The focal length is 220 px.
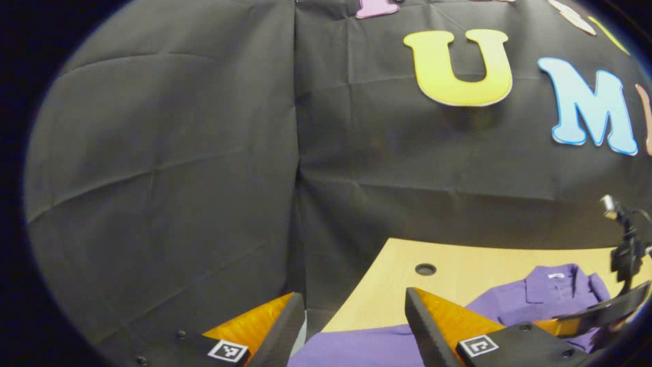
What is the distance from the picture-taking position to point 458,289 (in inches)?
8.44

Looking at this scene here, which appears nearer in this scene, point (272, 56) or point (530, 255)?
point (530, 255)

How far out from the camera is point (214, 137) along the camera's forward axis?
326 millimetres

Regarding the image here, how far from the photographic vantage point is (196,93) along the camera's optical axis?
284mm

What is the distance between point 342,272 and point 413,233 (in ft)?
0.679

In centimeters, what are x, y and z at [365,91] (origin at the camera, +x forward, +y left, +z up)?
(37.0, -6.9, 19.4)

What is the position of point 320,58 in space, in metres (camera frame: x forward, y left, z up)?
(0.397, 0.019, 0.298)

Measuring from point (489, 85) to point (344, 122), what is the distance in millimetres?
274

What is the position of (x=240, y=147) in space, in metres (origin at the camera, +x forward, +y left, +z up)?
(0.370, 0.155, 0.073)

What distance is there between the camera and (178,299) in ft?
0.867

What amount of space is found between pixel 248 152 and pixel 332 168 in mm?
166

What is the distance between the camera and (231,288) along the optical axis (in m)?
0.363

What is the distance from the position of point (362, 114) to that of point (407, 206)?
0.679 feet

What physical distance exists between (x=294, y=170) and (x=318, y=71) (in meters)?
0.249

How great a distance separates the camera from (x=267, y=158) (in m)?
0.426

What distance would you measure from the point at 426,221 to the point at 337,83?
0.342 meters

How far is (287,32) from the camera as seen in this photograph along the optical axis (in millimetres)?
400

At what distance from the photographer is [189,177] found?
0.983ft

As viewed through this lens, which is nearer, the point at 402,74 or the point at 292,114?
the point at 402,74

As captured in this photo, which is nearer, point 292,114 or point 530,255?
point 530,255

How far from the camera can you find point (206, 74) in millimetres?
287
